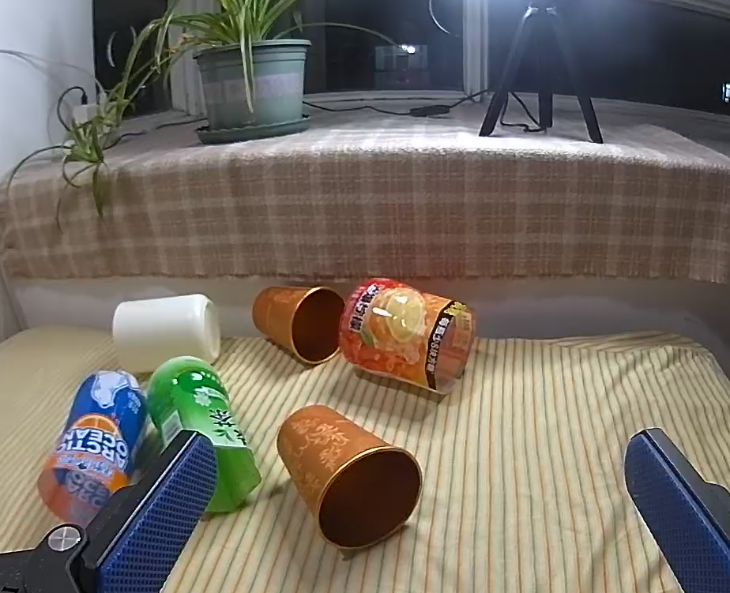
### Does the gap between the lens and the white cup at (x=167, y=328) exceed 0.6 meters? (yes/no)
No.

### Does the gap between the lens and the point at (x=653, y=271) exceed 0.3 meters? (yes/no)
Yes.

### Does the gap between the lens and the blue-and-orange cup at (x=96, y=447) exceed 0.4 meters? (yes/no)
No.

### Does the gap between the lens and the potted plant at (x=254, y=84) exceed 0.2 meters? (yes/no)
Yes.

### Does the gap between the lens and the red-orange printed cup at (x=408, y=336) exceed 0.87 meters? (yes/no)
No.

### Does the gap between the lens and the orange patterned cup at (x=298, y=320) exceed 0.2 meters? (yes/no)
Yes.

